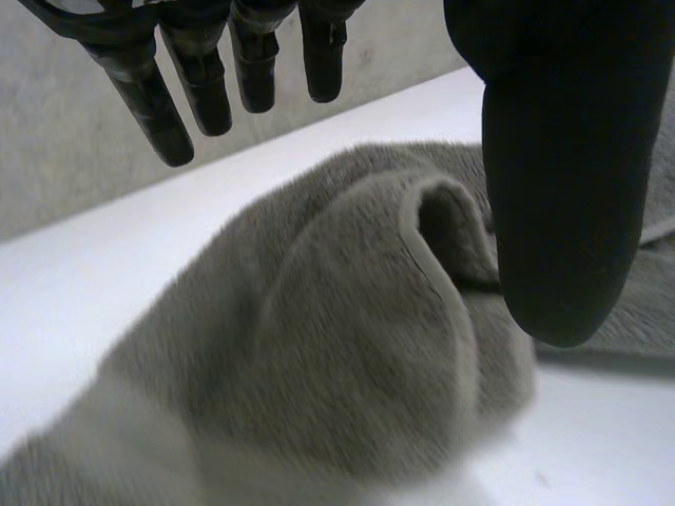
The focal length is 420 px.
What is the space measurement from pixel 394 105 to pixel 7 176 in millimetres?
559

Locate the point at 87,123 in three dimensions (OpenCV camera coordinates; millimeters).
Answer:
(-338, -178, 551)

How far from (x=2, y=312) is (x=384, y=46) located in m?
0.641

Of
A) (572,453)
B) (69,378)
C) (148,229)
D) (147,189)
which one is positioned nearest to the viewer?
(572,453)

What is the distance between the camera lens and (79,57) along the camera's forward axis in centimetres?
52.0

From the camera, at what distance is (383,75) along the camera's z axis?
71.0 cm

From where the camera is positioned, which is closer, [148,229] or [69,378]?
[69,378]

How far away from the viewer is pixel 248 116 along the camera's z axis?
25.12 inches

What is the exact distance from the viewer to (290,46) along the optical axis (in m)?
0.625

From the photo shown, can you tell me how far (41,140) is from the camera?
0.537 meters

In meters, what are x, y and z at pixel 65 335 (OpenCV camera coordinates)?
(-0.220, 0.064, 0.332)

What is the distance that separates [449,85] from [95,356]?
2.138 ft

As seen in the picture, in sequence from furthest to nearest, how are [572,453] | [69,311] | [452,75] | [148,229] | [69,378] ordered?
1. [452,75]
2. [148,229]
3. [69,311]
4. [69,378]
5. [572,453]

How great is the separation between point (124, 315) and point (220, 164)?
0.342m

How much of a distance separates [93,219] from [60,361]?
308 millimetres

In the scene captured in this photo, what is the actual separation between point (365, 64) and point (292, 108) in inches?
5.74

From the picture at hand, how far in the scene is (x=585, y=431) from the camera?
0.769ft

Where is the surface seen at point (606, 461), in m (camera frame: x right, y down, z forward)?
(0.145, 0.111, 0.222)

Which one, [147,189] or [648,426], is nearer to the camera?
[648,426]

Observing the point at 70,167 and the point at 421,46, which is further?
the point at 421,46

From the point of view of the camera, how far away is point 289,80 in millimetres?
645

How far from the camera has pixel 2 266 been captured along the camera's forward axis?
1.613 ft

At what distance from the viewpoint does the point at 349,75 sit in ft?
2.241
